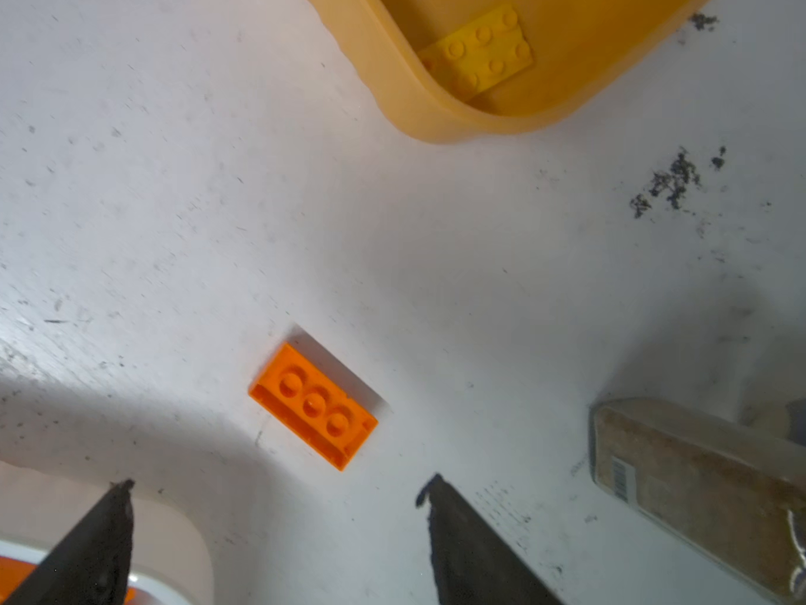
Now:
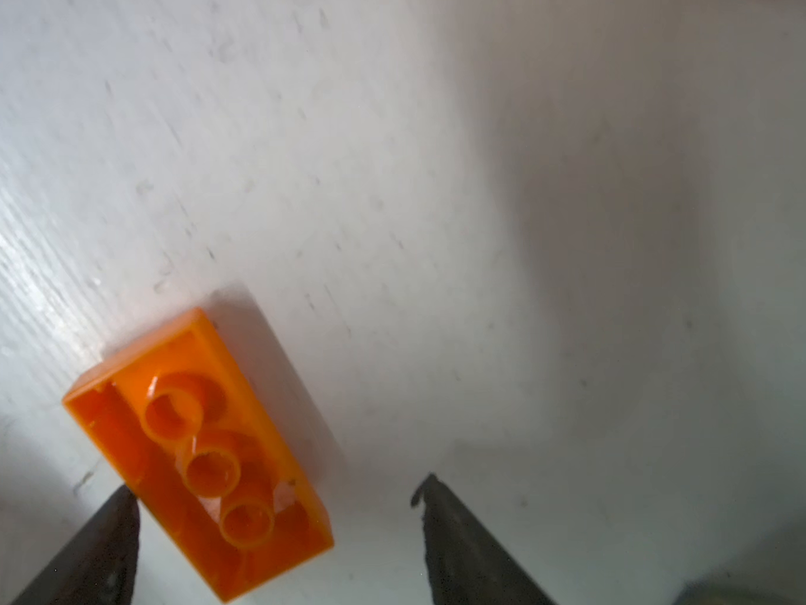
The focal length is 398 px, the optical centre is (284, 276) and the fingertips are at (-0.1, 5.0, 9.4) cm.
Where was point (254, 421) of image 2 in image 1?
[323, 378]
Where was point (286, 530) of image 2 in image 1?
[354, 427]
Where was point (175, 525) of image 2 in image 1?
[305, 436]
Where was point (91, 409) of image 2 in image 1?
[258, 394]
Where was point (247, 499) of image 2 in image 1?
[332, 417]
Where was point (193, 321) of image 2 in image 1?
[286, 343]
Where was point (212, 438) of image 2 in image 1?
[308, 392]
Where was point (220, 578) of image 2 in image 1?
[334, 458]
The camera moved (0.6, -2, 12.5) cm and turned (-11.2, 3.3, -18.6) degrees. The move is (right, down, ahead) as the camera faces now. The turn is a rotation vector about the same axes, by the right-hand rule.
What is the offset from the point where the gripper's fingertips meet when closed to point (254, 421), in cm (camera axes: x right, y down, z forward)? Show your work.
In image 1: (323, 378)
Lens distortion: small
With the camera's turn undone = (323, 378) rotated by (11.2, -3.3, 18.6) degrees = (278, 302)
Parallax in y = 302 − 421 = -119 px
Pixels from centre = 302 − 276 = 26 px
Depth = (focal length × move down − pixels from centre × move ahead) / parallax = (398 × (-2) − 26 × 12.5) / (-119) = (-796 − 325) / (-119) = -1121 / (-119) = 9.4 cm
Right of the camera ≈ -0.7 cm
Down from the camera ≈ 3.2 cm
From the fingertips = (right, down, depth) − fingertips = (-0.7, 3.2, 9.4) − (-0.1, 5.0, 9.4) = (-0.6, -1.8, 0.0) cm
Between the fingers? maybe
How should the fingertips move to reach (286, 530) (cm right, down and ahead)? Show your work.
In image 1: (354, 427)
Lens distortion: small
With the camera's turn undone = (354, 427) rotated by (11.2, -3.3, 18.6) degrees = (291, 354)
Parallax in y = 354 − 530 = -176 px
Pixels from centre = 354 − 276 = 78 px
Depth = (focal length × move down − pixels from centre × move ahead) / parallax = (398 × (-2) − 78 × 12.5) / (-176) = (-796 − 975) / (-176) = -1771 / (-176) = 10.1 cm
Right of the camera ≈ 0.1 cm
Down from the camera ≈ 6.1 cm
From the fingertips = (right, down, depth) − fingertips = (0.1, 6.1, 10.1) − (-0.1, 5.0, 9.4) = (0.2, 1.1, 0.7) cm
Between the fingers? maybe
